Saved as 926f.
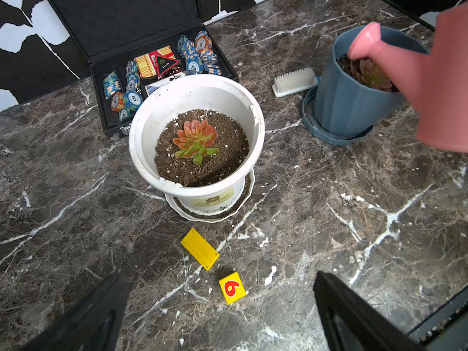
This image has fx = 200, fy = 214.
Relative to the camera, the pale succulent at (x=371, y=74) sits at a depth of 12.4 inches.
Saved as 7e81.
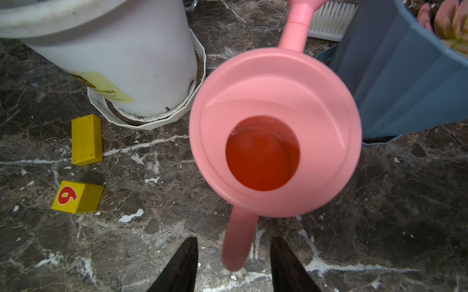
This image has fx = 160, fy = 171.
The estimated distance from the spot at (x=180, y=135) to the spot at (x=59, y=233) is 7.1 inches.
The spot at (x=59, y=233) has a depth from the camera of 7.7 inches.
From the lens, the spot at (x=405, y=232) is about 7.0 inches away.
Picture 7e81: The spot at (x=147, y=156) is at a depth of 8.4 inches.
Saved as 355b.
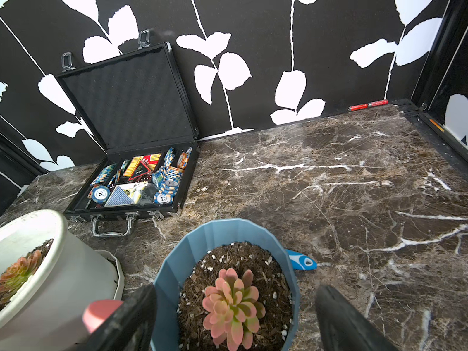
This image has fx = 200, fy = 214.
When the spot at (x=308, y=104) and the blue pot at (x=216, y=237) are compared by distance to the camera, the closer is the blue pot at (x=216, y=237).
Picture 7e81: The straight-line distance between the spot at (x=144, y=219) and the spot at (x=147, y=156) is 2.9 inches.
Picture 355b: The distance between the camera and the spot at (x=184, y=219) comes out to 15.5 inches.
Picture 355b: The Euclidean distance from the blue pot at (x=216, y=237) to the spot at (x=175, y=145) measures 13.2 inches.
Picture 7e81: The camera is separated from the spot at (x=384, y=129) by 6.0 inches.
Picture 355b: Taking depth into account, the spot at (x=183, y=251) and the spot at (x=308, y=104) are 17.8 inches apart.
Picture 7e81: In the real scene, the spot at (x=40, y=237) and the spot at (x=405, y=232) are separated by 16.6 inches, point to point.
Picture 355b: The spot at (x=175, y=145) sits 20.0 inches from the camera.
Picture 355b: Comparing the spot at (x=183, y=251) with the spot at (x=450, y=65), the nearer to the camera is the spot at (x=183, y=251).
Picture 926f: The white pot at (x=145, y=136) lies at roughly 9.7 inches from the camera.
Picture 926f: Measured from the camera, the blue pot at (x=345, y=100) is 12.1 inches away.
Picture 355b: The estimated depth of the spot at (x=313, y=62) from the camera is 17.4 inches.
